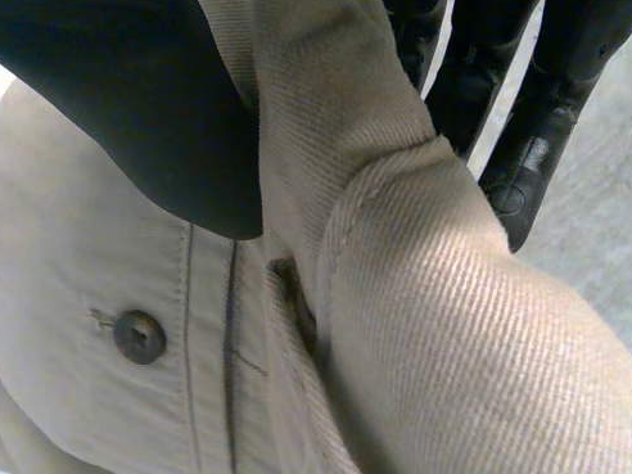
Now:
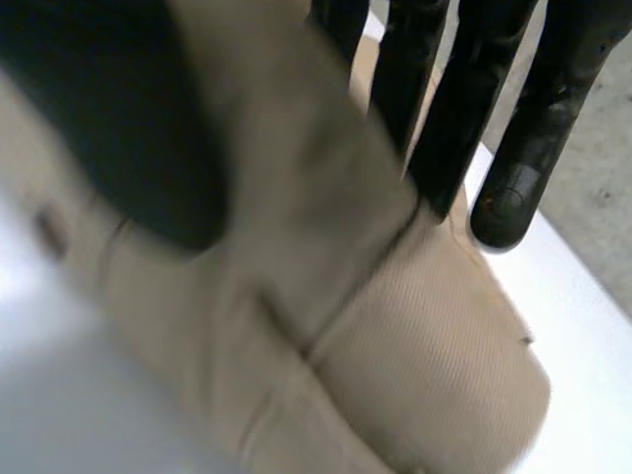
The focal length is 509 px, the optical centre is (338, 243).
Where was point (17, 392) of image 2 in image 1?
out of view
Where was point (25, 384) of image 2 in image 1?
out of view
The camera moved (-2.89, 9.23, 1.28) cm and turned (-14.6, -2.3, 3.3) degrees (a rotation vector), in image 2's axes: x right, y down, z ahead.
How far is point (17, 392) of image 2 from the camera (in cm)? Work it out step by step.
In image 1: out of view, so can't triangulate
Depth ≈ 27.6 cm
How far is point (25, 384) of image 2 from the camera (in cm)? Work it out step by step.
In image 1: out of view, so can't triangulate
Depth ≈ 27.9 cm
